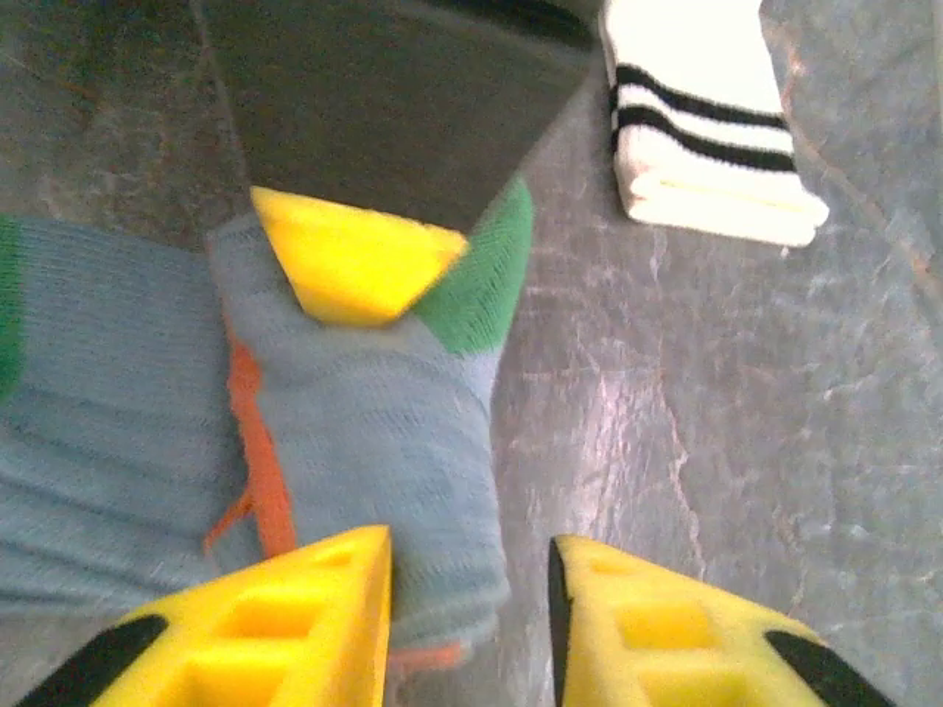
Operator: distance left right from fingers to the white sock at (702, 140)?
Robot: Right by 3.1 inches.
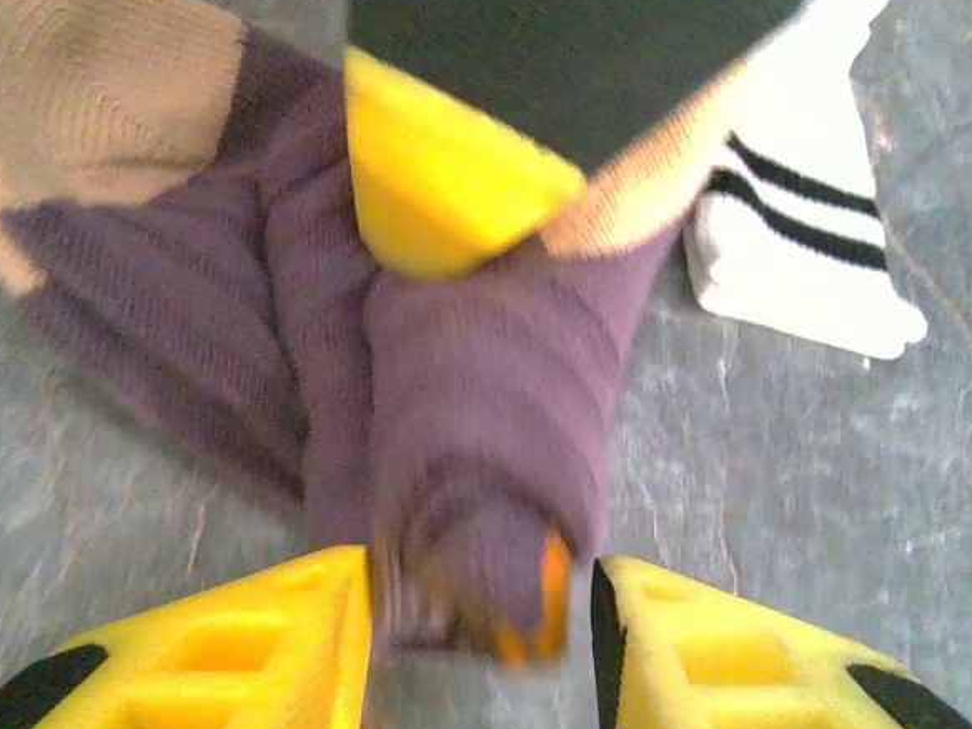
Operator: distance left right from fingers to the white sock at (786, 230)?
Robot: Right by 3.4 inches.
